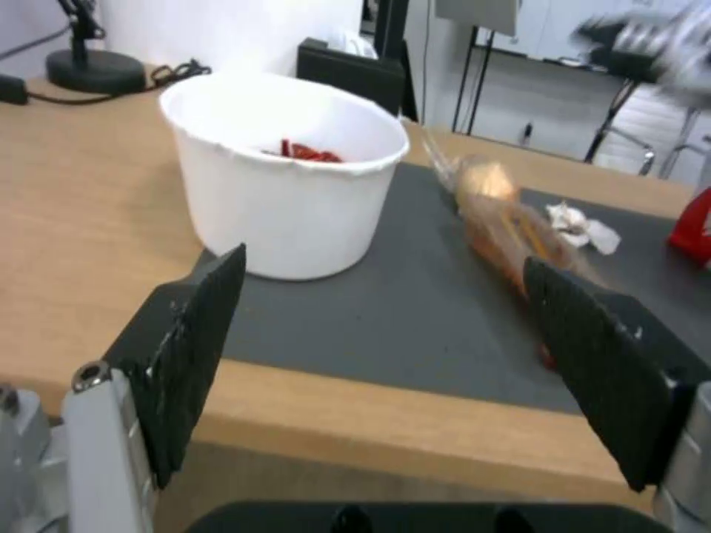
[INFO] distance from camera to pixel <563, 41> (mm): 2658
[INFO] depth of pixel <637, 405> (mm): 79
[INFO] farther of pixel <504, 21> and pixel <494, 198>: pixel <504, 21>
[INFO] Euclidean distance pixel <249, 95> to pixel <563, 41> (mm): 2999
[INFO] distance between pixel <504, 21> and pixel <438, 245> (mm): 1643
[INFO] depth reading for pixel <438, 245> (mm): 423
